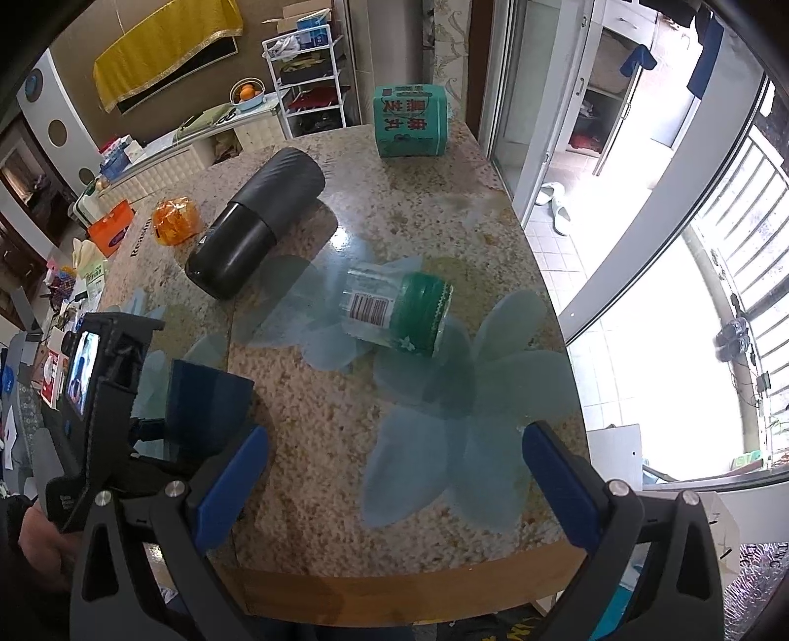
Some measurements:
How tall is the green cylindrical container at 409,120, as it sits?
Roughly 9.9 centimetres
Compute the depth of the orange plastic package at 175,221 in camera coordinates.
Roughly 29.6 centimetres
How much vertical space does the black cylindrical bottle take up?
Roughly 7.5 centimetres
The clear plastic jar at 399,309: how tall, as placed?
Roughly 6.3 centimetres
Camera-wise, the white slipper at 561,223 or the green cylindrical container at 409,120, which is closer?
The green cylindrical container
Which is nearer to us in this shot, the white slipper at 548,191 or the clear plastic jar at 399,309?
The clear plastic jar
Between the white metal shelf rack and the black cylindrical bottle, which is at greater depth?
The white metal shelf rack
